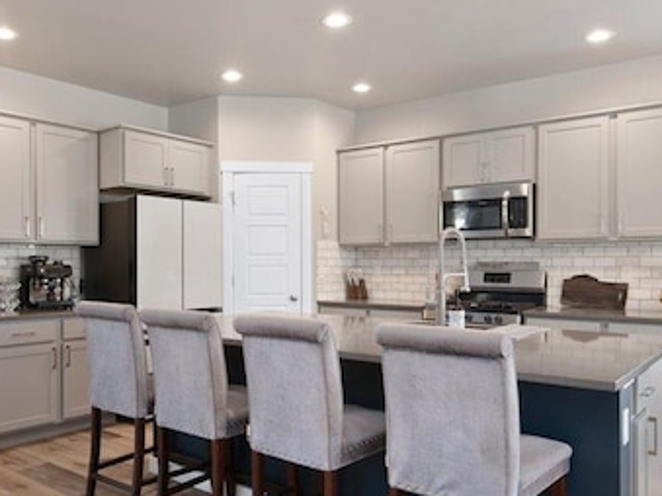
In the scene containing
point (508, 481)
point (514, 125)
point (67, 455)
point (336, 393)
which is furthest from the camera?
point (514, 125)

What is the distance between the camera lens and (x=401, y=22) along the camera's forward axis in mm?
3942

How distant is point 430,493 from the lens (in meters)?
1.93

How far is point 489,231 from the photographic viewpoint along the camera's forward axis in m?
5.07

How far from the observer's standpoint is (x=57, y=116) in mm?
5026

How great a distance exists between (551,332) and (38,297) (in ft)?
11.6

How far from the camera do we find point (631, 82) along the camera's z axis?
480cm

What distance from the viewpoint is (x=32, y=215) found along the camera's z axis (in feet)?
14.8

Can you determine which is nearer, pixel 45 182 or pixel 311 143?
pixel 45 182

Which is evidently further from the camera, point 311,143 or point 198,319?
point 311,143

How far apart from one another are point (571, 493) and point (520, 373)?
530mm

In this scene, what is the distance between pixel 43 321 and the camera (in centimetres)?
426

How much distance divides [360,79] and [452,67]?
73 cm

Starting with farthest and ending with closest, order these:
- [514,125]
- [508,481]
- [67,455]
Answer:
1. [514,125]
2. [67,455]
3. [508,481]

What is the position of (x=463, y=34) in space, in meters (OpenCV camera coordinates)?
(0.86, -1.40, 4.18)

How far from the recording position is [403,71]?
16.2ft

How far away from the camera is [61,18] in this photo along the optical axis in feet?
12.2

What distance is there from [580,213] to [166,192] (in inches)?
129

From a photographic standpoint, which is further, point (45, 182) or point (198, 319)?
point (45, 182)

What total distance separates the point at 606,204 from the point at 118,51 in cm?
365

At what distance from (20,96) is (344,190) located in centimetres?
287

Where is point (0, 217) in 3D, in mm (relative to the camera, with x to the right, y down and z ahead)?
(-2382, -219, 4317)

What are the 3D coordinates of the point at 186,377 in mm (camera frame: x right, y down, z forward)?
(-621, 555, 2607)
